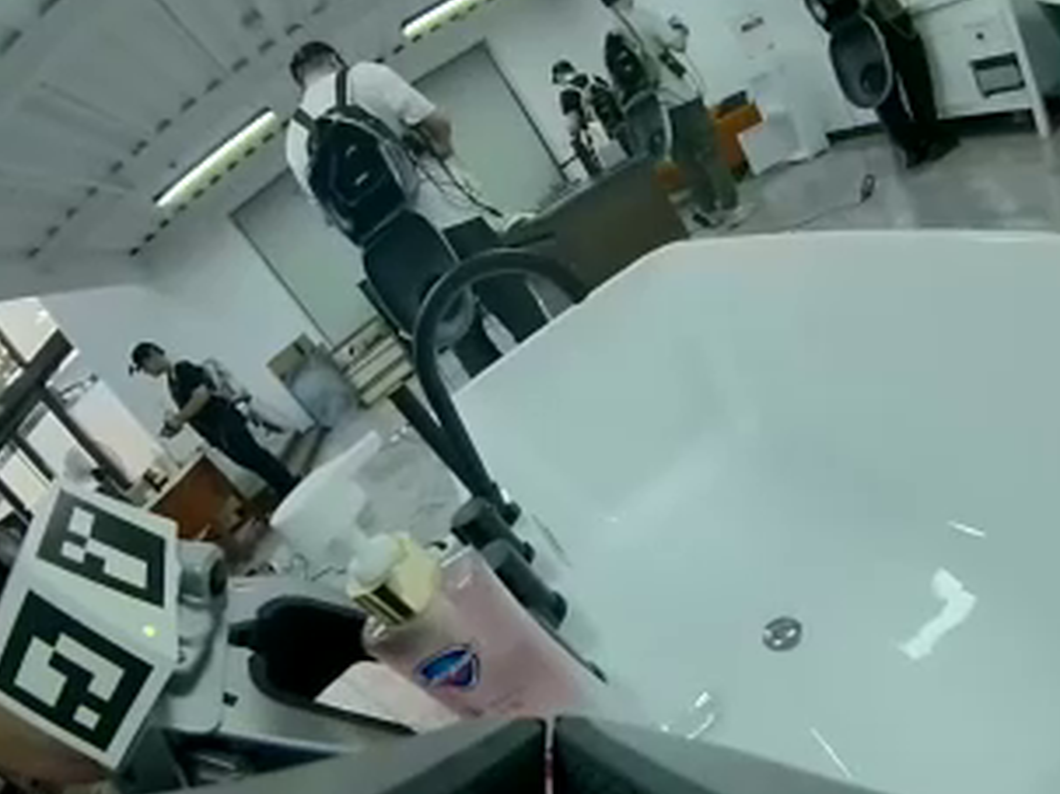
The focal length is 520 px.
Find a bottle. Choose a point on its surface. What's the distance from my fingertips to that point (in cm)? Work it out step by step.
Where the fingertips would meet: at (531, 713), depth ~ 10.7 cm
Bottle: at (446, 624), depth ~ 23.3 cm
Forward = object depth - fingertip depth = 23.3 - 10.7 = 12.6 cm
Right of the fingertips ~ -4.7 cm
Down from the fingertips ~ 2.0 cm
Distance = sqrt(forward**2 + right**2 + down**2) = sqrt(12.6**2 + (-4.7)**2 + 2.0**2) = 13.6 cm
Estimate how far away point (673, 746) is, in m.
0.085
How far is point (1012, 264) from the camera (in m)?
0.491
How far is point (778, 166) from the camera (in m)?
3.581
